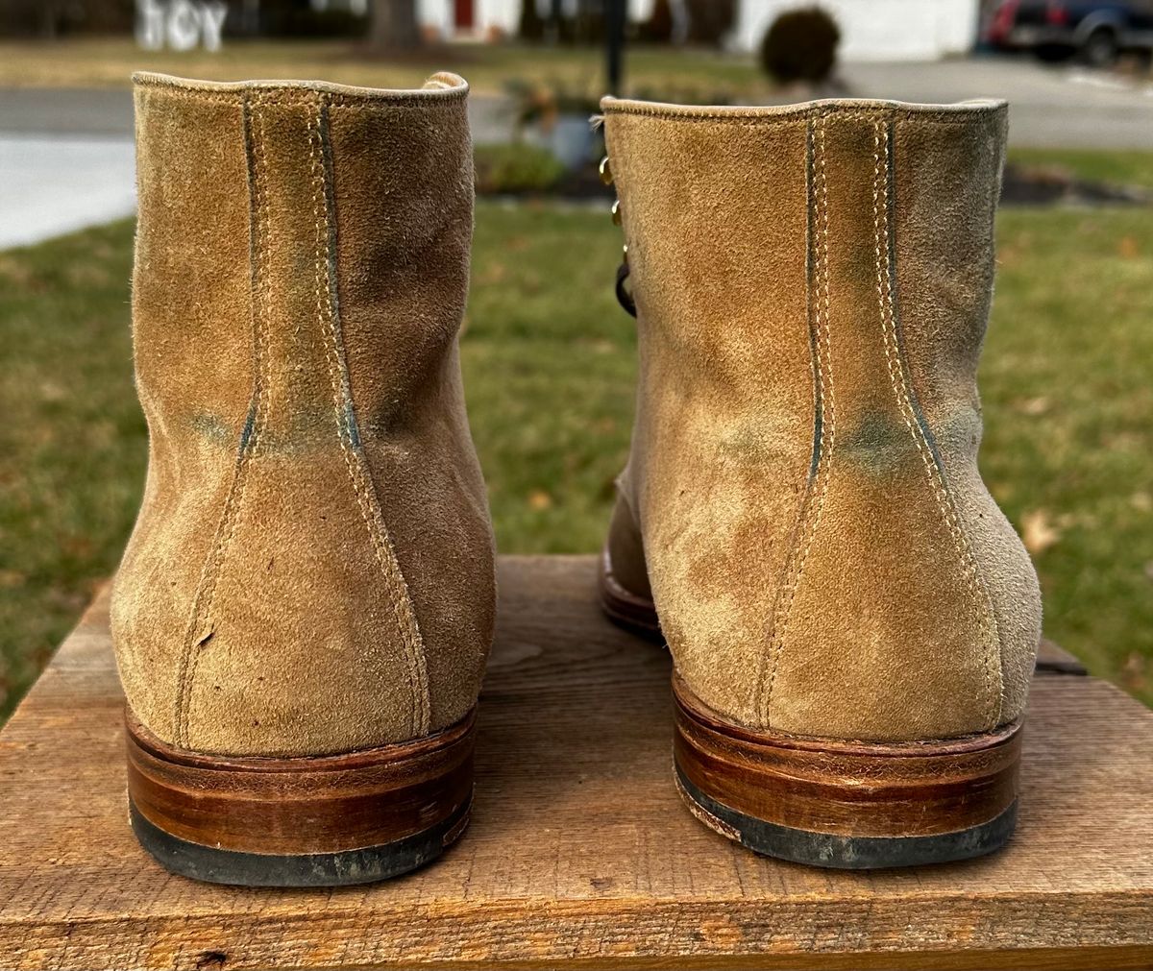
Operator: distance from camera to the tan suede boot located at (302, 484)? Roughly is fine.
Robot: 39 cm.
